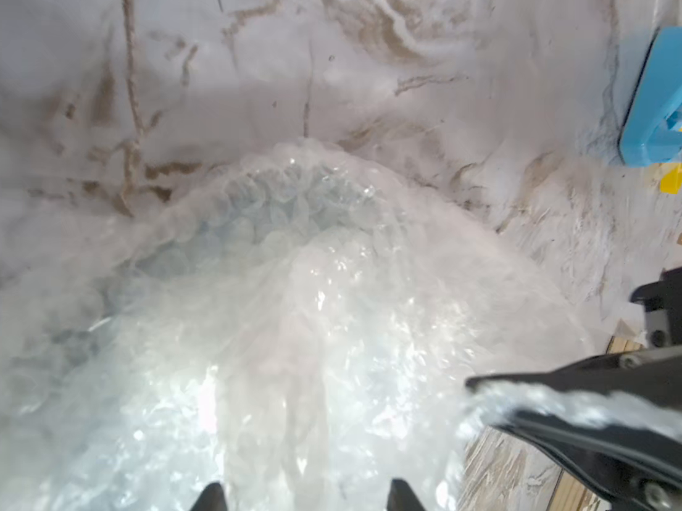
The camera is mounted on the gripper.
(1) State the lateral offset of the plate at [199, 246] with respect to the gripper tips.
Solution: left: 0.035 meters
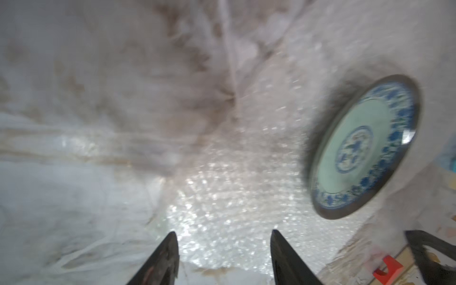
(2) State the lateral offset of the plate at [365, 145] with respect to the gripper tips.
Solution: right: 0.167 meters
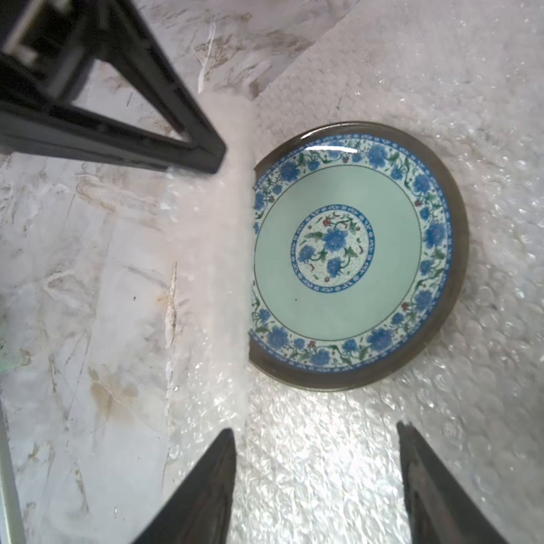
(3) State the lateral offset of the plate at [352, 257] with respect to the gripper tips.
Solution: right: 0.020 meters
